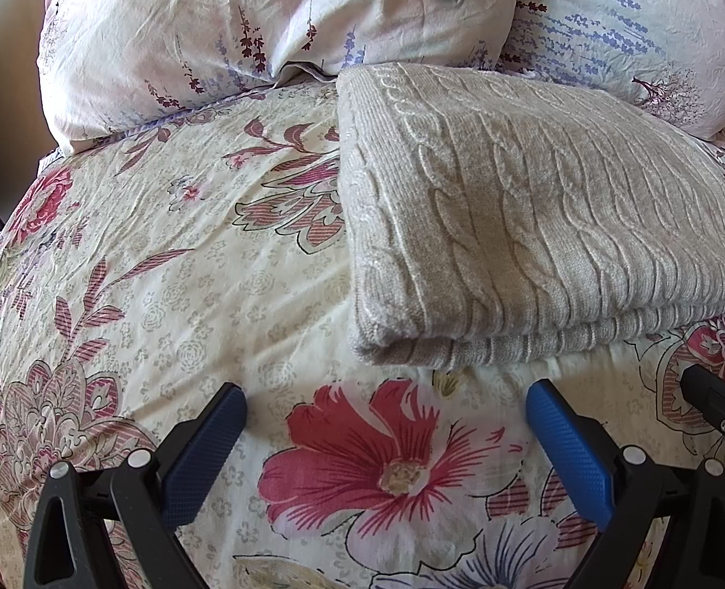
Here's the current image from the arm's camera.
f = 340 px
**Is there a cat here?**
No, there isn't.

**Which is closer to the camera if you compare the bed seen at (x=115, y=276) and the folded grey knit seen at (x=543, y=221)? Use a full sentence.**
In the depth comparison of the bed seen at (x=115, y=276) and the folded grey knit seen at (x=543, y=221), the closer one is the folded grey knit.

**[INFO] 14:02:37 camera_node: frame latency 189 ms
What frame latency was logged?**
The logged frame latency was 189 ms.

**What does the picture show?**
It shows a bed with flowery fabric, pillows and a folded knit, seen from above a gripper.

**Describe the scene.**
A folded, pale cable-knit item lies on a bed with a floral cover. Pillows with small printed flowers sit at the back. Black gripper fingers with blue pads reach in from the bottom of the view.

